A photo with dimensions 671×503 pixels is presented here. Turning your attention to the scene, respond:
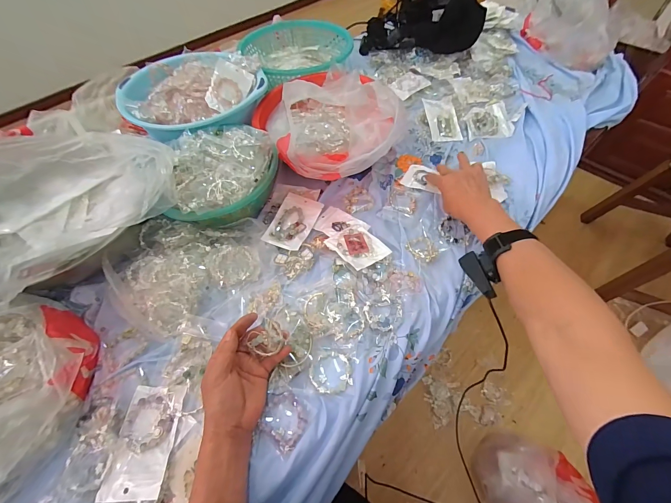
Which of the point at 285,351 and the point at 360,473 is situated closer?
the point at 285,351

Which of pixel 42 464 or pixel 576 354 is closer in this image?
pixel 576 354

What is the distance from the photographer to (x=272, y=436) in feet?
1.252

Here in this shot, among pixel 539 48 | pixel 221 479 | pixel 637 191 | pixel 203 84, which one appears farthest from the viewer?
pixel 637 191

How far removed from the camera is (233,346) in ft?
1.241

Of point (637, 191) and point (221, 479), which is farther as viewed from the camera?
point (637, 191)

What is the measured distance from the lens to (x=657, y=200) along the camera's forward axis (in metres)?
1.197

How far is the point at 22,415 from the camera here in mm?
333

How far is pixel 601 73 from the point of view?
0.803m

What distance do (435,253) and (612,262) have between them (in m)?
1.294

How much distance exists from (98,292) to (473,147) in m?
0.799

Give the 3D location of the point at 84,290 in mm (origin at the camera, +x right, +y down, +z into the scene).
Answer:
(-422, 65, 499)

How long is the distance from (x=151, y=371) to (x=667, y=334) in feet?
4.846

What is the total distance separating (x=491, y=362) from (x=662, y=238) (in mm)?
1050

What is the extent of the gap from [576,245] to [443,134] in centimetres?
110.0

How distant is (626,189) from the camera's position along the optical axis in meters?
1.278

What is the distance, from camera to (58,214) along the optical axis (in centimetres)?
54.7

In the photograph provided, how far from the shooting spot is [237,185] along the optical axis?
512 mm

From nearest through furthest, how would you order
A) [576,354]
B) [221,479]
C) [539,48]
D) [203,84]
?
1. [576,354]
2. [221,479]
3. [203,84]
4. [539,48]

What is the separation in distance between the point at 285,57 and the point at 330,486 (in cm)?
91.7

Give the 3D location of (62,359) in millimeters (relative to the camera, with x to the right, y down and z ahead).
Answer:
(-335, 132, 364)

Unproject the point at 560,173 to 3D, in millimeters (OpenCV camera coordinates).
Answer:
(458, -158, 604)

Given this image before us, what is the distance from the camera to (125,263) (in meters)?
0.510
